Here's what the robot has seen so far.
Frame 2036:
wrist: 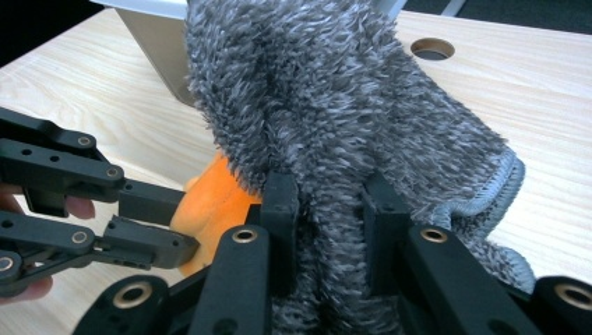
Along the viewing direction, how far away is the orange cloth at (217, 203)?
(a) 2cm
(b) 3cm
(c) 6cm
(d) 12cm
(d)
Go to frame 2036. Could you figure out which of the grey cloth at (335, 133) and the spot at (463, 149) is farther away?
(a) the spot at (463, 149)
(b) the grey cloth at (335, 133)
(a)
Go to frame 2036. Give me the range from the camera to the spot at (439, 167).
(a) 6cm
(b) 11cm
(b)
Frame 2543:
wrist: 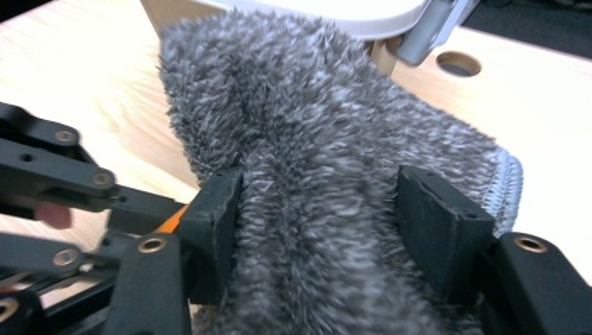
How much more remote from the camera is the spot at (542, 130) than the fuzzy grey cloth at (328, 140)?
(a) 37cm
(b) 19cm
(b)
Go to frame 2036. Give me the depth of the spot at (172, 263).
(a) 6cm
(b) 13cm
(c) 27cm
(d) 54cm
(b)
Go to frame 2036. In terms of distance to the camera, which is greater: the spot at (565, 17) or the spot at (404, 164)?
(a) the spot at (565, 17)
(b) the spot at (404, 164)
(a)
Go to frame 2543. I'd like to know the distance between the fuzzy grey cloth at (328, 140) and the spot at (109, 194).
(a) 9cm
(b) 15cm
(a)
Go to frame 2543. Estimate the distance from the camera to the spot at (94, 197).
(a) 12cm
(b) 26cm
(a)
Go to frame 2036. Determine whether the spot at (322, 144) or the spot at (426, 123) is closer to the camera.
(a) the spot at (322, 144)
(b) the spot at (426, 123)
(a)
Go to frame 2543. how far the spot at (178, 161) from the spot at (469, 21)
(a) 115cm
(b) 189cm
(b)
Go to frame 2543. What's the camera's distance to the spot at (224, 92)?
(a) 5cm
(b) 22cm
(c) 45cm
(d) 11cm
(d)
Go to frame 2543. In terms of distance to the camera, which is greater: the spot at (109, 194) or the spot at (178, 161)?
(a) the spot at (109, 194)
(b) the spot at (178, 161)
(b)
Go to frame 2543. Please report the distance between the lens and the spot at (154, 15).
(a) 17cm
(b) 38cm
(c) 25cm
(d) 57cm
(c)
